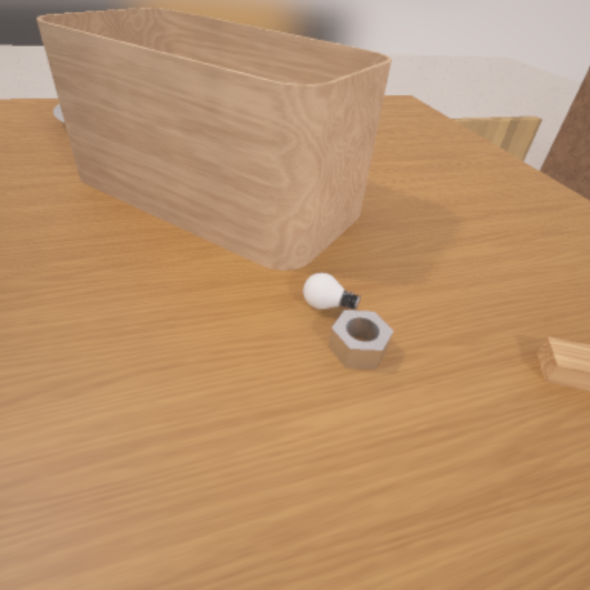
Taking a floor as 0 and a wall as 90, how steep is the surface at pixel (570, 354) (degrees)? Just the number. 0
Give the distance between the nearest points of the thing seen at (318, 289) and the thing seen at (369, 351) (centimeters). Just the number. 0.9
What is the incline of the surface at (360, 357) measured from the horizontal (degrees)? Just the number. 89
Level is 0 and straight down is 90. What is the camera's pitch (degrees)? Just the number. 40
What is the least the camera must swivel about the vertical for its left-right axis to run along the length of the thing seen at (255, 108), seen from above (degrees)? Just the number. 32
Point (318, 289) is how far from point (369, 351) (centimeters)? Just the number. 6.5
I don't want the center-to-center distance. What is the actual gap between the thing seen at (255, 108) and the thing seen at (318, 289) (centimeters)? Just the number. 3.6
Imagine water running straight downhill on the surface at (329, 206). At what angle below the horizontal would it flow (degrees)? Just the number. 90
